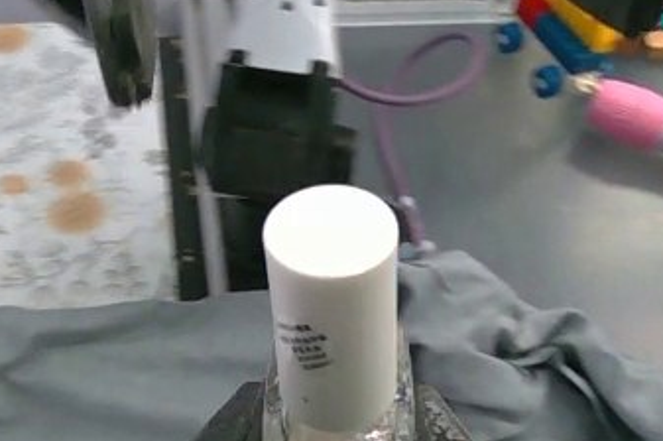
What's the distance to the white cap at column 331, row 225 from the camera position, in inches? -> ~3.7 inches.
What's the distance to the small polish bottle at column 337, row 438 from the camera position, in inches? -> ~4.4 inches.
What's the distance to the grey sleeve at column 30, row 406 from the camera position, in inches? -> ~18.2 inches.
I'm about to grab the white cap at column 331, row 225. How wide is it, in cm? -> ~1.4 centimetres.
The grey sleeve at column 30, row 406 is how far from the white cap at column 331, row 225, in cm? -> ~41.2 centimetres.
